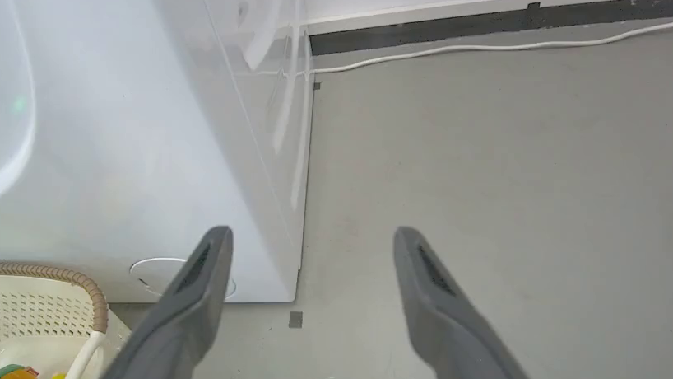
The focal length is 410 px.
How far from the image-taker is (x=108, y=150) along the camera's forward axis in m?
0.29

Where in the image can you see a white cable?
(476, 49)

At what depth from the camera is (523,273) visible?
1.627 feet

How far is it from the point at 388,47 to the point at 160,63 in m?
0.59

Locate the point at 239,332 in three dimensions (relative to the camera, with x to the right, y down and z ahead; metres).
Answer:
(-0.122, 0.180, 0.489)

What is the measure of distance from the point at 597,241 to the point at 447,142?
0.792ft

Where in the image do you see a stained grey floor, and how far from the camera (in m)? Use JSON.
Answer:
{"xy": [559, 252], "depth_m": 0.507}

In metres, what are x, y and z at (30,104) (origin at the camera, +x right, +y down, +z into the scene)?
(-0.218, -0.062, 0.283)

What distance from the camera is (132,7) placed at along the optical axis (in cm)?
22.2

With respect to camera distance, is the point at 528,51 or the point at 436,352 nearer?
the point at 436,352

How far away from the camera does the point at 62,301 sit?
0.42m

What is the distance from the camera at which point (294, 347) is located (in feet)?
1.54

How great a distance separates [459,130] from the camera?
65.1 centimetres

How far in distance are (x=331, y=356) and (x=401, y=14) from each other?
57.0 centimetres

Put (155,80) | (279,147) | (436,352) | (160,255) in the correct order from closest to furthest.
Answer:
(436,352)
(155,80)
(160,255)
(279,147)

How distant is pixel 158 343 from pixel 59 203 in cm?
33.6

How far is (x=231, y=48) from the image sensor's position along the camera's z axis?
33.1 centimetres

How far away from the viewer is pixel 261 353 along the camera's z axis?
1.538 feet

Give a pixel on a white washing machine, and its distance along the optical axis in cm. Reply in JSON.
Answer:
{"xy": [106, 129], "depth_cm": 28.0}

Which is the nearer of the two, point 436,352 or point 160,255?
point 436,352
